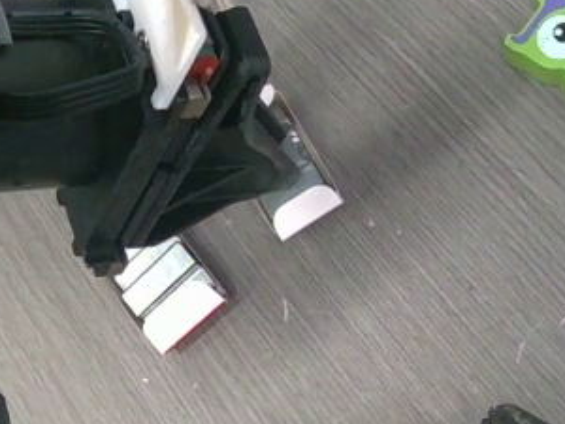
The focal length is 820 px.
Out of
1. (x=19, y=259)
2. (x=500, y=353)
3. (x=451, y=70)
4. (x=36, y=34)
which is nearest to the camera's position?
(x=36, y=34)

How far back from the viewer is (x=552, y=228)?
31.9cm

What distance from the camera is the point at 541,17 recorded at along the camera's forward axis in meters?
0.321

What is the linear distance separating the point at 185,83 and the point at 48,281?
0.195 m

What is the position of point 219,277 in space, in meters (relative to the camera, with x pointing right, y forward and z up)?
(-0.028, 0.354, -0.029)

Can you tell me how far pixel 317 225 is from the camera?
0.345 m

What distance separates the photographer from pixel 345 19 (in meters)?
0.358

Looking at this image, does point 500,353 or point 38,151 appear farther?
point 500,353

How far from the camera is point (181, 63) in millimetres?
201

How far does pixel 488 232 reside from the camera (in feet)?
1.067

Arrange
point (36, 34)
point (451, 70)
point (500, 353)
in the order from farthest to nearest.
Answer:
1. point (451, 70)
2. point (500, 353)
3. point (36, 34)

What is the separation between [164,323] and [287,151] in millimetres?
89

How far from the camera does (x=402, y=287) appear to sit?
1.085 ft

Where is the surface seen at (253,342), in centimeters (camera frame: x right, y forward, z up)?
(-1.3, 34.4, -5.6)

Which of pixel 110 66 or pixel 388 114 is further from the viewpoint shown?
pixel 388 114

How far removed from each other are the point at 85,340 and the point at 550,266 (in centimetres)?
20.3

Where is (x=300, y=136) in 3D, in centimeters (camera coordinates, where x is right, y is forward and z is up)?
(0.7, 35.3, 3.2)

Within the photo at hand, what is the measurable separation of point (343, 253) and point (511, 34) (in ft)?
0.362

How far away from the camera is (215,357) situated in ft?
1.140

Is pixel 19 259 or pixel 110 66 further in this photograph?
pixel 19 259

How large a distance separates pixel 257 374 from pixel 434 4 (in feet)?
0.562

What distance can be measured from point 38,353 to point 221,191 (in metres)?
0.136

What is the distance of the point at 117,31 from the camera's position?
0.717 ft
